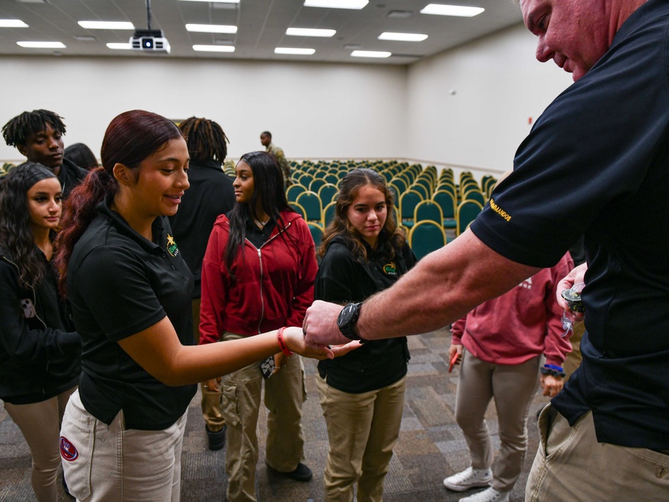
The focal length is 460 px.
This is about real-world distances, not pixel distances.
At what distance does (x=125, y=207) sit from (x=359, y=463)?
1.42m

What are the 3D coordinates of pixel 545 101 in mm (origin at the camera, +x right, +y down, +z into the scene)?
(4066, -2895, 9066)

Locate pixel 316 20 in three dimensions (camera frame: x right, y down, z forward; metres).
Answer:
(-0.39, -4.97, 9.98)

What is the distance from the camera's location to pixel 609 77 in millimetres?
753

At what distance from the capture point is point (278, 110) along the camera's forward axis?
51.5ft

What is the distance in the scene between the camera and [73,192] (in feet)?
4.50

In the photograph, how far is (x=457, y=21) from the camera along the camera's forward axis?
9907 millimetres

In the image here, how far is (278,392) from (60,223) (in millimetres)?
1373

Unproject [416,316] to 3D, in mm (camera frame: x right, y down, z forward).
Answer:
(173, 139, 987)

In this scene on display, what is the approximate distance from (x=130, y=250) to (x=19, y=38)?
45.9 ft

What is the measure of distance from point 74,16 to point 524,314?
10.9 meters

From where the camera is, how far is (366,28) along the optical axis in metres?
10.6

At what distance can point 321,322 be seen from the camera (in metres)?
1.26

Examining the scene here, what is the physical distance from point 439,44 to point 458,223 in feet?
27.3

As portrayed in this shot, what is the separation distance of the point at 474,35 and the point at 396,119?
17.7 ft

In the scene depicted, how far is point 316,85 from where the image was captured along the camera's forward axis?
51.7 ft

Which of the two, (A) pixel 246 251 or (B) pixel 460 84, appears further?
(B) pixel 460 84

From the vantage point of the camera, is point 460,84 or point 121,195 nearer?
point 121,195

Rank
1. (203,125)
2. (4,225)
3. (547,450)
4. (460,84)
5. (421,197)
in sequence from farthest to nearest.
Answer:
(460,84) > (421,197) > (203,125) > (4,225) > (547,450)

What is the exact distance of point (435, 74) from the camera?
46.3 feet

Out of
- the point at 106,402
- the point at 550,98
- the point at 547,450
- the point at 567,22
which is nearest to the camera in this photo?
the point at 567,22

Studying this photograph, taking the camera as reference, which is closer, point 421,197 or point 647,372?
point 647,372

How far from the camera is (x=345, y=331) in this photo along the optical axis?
1.16 meters
